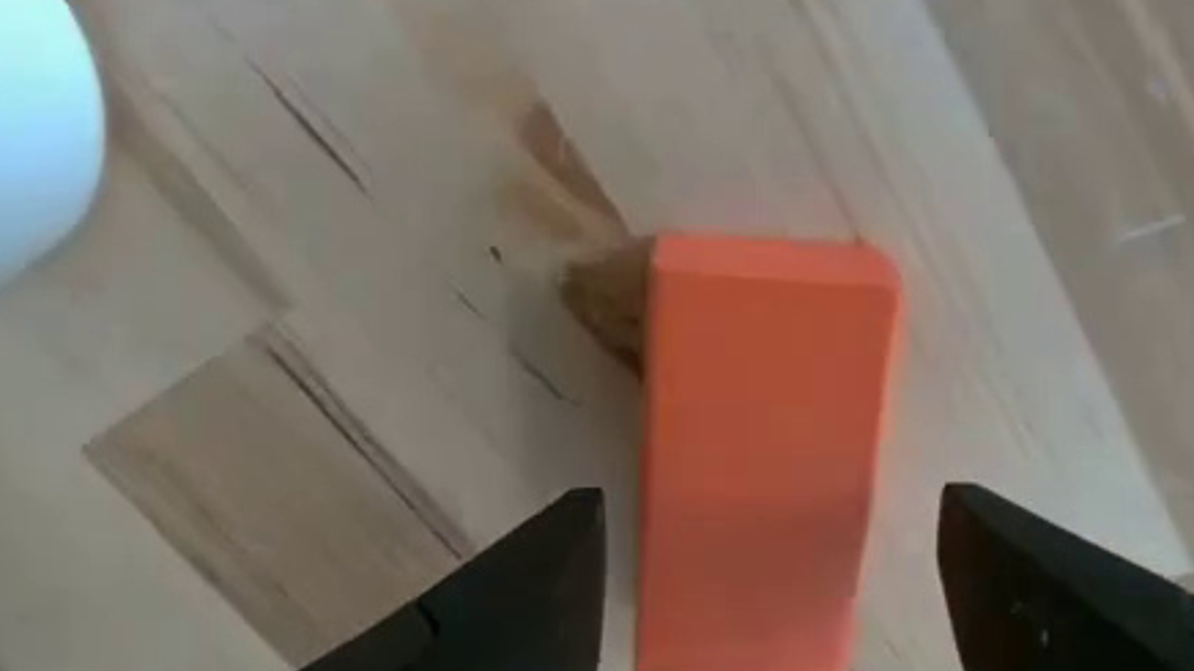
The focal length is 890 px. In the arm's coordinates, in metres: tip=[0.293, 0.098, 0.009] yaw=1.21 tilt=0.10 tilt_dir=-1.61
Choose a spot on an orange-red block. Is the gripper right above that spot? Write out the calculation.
Orange-red block: at (759, 458)
Going straight down, the gripper lands at: (783, 510)
Gap right in the image ≈ -0.004 m
Gap up in the image ≈ 0.007 m
Image right, in the arm's axes = (cos(yaw), sin(yaw)) = (cos(1.21), sin(1.21)) = (0.353, 0.936)
Image up, in the arm's axes = (-sin(yaw), cos(yaw)) = (-0.936, 0.353)
Move = gap right * image right + gap up * image up = -0.004 * (0.353, 0.936) + 0.007 * (-0.936, 0.353) = (-0.008, -0.001) m
New position = tip + move = (0.293, 0.098) + (-0.008, -0.001) = (0.285, 0.097) m
Distance to move = sqrt((-0.008)^2 + (-0.001)^2) = 0.008 m
Lined up (within 0.02 m)? 0.008 < 0.02, so yes
